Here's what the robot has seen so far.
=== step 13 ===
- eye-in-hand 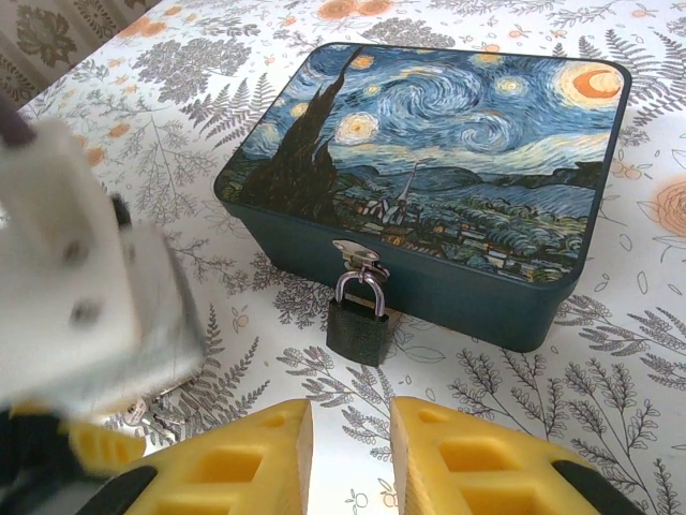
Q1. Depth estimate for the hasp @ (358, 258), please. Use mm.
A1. 189 mm

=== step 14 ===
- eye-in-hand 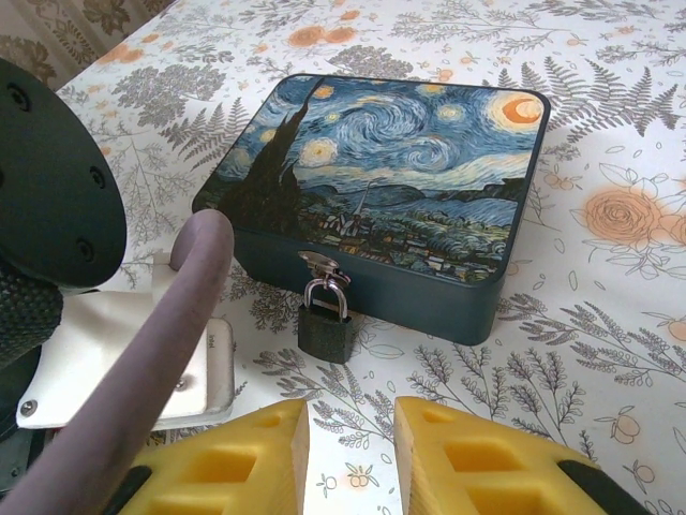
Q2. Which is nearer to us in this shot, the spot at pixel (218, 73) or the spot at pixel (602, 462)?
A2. The spot at pixel (602, 462)

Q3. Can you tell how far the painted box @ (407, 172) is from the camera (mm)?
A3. 214 mm

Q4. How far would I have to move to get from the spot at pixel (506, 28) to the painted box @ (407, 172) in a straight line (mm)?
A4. 271 mm

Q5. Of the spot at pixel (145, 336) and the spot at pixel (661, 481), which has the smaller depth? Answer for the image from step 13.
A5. The spot at pixel (145, 336)

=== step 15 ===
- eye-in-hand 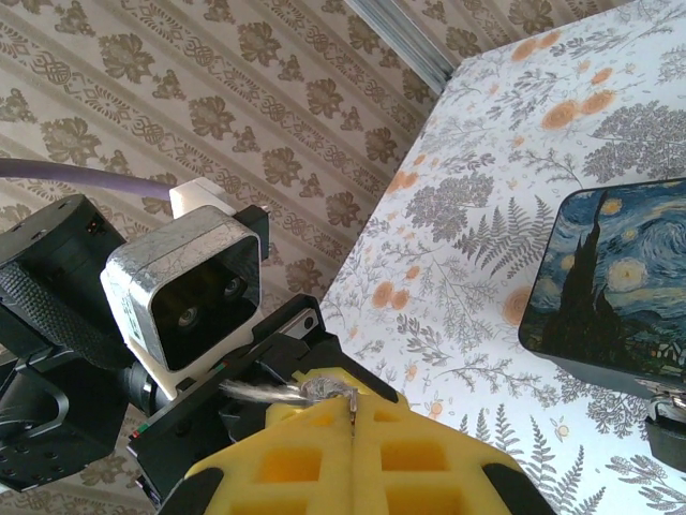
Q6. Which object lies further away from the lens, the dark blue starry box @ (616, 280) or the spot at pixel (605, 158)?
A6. The spot at pixel (605, 158)

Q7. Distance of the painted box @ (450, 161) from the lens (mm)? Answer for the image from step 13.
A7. 184 mm

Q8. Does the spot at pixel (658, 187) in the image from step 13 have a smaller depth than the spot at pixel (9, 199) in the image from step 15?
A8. Yes

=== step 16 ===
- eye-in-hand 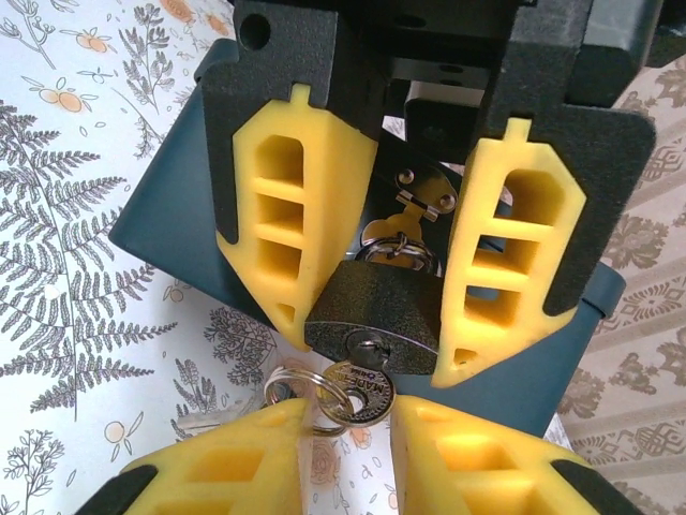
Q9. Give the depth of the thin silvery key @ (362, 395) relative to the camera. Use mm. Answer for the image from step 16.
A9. 102 mm

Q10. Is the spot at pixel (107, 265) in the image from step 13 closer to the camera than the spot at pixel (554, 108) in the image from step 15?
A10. Yes

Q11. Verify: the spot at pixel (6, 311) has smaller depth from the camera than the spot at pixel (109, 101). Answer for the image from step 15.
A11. Yes

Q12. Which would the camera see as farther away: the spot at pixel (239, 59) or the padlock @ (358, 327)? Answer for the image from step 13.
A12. The spot at pixel (239, 59)

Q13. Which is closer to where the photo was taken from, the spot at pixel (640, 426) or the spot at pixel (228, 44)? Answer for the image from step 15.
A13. The spot at pixel (640, 426)

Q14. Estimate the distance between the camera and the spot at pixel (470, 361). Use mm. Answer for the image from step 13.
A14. 211 mm

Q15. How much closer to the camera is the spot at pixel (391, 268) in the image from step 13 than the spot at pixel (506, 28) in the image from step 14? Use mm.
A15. 200 mm

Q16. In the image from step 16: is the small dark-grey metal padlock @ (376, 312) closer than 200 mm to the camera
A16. Yes

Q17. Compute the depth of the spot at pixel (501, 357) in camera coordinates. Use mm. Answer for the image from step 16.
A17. 91 mm

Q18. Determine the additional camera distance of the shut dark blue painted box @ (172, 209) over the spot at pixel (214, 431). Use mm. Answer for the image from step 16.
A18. 52 mm

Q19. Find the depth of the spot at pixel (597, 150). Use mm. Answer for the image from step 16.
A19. 65 mm

